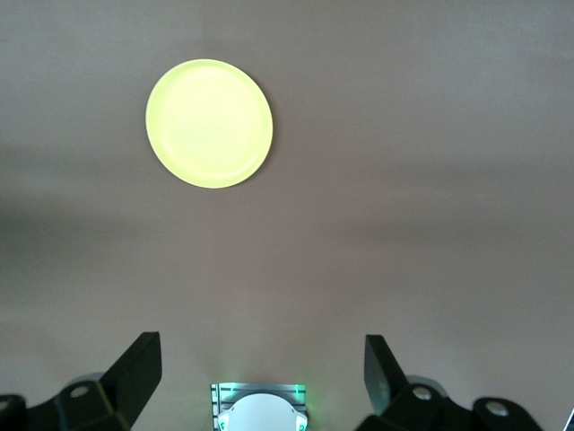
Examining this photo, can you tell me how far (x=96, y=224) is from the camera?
583 millimetres

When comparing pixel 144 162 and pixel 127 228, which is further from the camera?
pixel 127 228

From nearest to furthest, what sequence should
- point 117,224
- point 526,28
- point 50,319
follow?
point 526,28, point 117,224, point 50,319

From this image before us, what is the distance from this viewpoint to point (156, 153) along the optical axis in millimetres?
527

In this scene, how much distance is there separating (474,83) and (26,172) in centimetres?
70.8

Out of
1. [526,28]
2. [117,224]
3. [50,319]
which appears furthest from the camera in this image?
[50,319]

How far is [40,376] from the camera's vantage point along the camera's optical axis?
27.50 inches

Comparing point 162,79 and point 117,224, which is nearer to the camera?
point 162,79

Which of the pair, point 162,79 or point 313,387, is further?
point 313,387

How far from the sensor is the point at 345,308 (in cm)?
64.2

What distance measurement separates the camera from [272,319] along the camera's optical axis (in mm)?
651

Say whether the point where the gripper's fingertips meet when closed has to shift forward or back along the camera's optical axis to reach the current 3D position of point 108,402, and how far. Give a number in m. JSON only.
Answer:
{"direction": "back", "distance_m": 0.056}

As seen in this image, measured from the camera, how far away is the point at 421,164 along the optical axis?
54.8 centimetres

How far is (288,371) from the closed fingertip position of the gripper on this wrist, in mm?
587

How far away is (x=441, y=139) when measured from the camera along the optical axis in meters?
0.534

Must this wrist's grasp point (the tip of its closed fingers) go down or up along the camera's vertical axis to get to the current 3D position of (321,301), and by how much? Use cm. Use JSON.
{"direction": "down", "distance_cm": 9.5}

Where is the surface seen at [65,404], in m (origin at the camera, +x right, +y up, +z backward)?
(-0.065, -0.054, -0.100)

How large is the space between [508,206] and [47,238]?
78.3cm

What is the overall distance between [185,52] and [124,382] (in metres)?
0.484

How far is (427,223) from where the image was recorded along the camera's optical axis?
0.582 metres

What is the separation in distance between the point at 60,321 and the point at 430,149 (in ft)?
2.394

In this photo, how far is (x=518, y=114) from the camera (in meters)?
0.521

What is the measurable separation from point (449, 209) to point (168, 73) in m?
0.486

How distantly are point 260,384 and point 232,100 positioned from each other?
55.2cm

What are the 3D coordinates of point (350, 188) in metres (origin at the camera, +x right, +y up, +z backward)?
(0.098, 0.046, -0.562)

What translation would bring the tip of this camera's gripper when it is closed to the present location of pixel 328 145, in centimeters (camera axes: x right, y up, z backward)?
(7.2, 17.0, -37.4)

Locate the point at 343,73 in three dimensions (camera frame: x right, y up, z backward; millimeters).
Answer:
(79, 208, -501)
